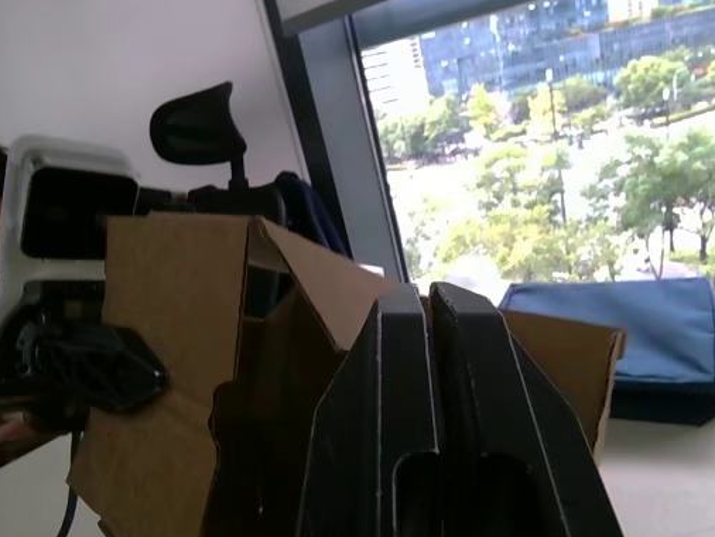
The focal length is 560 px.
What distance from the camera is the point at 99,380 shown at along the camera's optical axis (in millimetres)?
175

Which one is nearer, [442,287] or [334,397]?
[334,397]

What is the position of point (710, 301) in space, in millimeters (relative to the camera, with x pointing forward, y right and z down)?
(523, 344, 32)

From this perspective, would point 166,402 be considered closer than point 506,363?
No

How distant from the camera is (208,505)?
0.139m

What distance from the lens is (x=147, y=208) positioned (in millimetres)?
248

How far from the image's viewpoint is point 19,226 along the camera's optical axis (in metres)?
0.211

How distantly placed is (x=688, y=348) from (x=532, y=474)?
0.494m

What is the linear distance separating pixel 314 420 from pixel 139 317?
125 mm

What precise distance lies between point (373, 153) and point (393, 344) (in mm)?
1204

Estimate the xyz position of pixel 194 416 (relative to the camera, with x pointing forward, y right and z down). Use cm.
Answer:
(14.6, -4.2, 3.9)

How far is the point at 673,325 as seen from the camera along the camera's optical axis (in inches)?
19.86

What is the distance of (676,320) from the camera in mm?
512

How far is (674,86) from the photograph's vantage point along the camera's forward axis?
0.896 meters

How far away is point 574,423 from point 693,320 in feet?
1.724

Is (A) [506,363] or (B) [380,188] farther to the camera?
(B) [380,188]

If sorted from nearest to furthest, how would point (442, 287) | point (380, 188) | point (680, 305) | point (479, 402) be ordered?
point (479, 402) → point (442, 287) → point (680, 305) → point (380, 188)

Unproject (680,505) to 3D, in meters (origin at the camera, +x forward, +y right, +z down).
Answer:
(0.368, 0.223, 0.163)

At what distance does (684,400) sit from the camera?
1.450 ft

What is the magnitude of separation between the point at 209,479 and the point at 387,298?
79 millimetres

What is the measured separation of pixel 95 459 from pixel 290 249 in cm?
11.2

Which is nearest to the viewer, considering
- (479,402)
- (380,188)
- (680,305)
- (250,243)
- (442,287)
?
(479,402)

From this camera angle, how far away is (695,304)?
0.524 m
